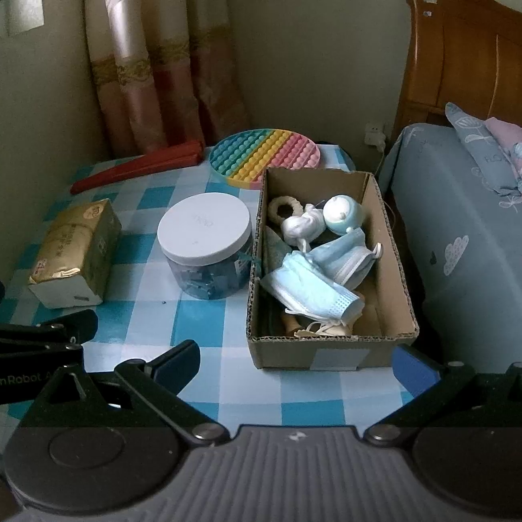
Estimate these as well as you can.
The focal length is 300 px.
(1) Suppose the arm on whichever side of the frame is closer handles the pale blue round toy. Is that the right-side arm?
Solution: Yes.
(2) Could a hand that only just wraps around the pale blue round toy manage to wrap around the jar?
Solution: No.
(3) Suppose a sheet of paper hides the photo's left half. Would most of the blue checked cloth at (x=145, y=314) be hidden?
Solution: Yes.
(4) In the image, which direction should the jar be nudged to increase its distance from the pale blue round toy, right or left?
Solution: Left.
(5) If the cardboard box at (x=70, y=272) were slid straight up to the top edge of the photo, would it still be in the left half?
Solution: Yes.
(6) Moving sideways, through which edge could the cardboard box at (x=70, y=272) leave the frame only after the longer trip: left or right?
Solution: Right.
